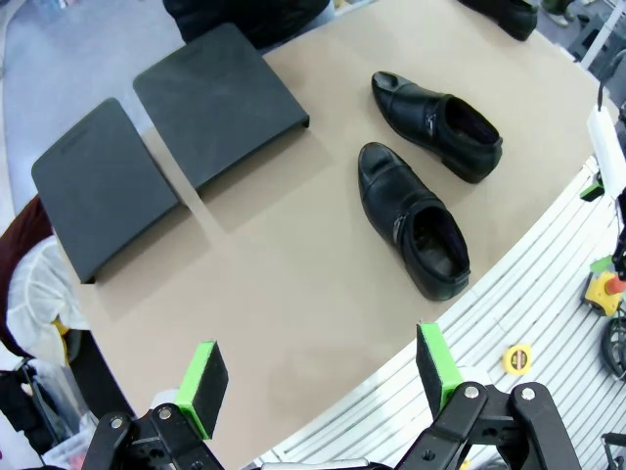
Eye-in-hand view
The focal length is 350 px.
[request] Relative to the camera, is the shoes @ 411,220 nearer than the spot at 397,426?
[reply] Yes
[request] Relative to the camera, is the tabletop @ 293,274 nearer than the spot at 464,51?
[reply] Yes
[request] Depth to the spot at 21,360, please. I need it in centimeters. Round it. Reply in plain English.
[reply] The depth of the spot at 21,360 is 121 cm.
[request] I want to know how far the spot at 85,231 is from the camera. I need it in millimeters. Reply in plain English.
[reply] The spot at 85,231 sits 484 mm from the camera.
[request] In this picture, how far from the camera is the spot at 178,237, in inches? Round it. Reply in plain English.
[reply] Looking through the camera, the spot at 178,237 is about 22 in away.
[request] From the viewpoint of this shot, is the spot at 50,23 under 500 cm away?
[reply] Yes
